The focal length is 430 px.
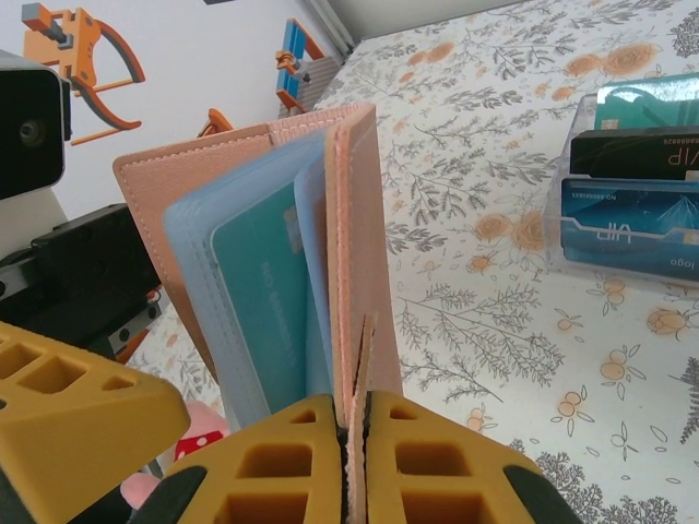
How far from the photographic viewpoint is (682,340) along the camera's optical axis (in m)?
0.26

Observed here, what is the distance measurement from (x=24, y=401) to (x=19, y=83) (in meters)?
0.10

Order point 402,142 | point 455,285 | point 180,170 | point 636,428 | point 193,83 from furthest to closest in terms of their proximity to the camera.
1. point 193,83
2. point 402,142
3. point 455,285
4. point 636,428
5. point 180,170

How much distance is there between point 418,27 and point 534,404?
1.992 feet

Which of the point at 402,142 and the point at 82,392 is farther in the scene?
the point at 402,142

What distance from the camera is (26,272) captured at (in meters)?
0.16

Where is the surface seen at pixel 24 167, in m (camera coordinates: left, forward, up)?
(0.115, 0.150, 0.033)

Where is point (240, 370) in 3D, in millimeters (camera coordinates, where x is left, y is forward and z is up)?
(24, 92, -24)

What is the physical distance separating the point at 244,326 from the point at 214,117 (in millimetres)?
724

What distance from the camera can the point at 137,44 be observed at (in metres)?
0.64

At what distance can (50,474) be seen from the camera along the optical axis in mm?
96

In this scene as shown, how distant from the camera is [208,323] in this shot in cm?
8.8

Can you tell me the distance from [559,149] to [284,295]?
1.208 ft

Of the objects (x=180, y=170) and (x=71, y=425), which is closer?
(x=71, y=425)

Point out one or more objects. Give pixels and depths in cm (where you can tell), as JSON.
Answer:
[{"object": "teal credit card", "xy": [262, 295], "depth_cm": 9.3}, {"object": "card holder", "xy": [355, 218]}]

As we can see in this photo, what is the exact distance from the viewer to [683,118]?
0.27m

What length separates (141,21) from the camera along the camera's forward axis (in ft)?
2.07

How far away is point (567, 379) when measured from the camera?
28.1 centimetres
